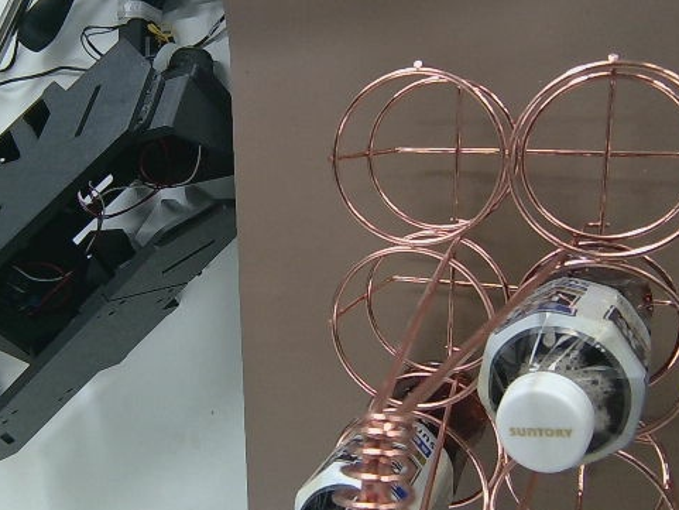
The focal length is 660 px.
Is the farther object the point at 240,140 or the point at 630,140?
the point at 240,140

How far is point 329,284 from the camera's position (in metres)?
0.485

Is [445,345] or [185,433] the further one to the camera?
[185,433]

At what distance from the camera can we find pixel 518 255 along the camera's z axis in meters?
0.441

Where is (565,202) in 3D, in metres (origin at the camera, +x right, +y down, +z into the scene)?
(0.145, -0.034, 0.429)

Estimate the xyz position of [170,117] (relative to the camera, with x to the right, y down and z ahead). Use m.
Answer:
(-0.125, -0.101, 0.477)

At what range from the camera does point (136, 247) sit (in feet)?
2.120

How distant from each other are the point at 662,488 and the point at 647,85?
25.0 cm

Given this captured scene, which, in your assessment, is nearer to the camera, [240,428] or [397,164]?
[397,164]

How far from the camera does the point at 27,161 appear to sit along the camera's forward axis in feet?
1.699

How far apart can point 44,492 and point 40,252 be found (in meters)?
0.306

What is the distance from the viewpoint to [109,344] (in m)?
0.585

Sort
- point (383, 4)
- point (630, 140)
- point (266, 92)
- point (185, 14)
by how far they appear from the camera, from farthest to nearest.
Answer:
1. point (185, 14)
2. point (266, 92)
3. point (383, 4)
4. point (630, 140)

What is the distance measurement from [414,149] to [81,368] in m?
0.362

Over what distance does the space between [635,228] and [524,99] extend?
0.352 ft

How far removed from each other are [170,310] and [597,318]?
0.451m

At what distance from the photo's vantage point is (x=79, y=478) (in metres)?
0.693

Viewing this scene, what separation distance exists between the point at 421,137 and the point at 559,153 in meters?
0.091

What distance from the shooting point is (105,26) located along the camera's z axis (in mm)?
642

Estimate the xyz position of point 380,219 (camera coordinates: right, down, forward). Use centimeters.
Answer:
(2.9, -2.5, 46.8)

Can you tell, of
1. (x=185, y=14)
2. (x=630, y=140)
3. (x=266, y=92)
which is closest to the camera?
(x=630, y=140)

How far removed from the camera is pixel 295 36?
47.7cm

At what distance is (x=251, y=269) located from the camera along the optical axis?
0.503 m
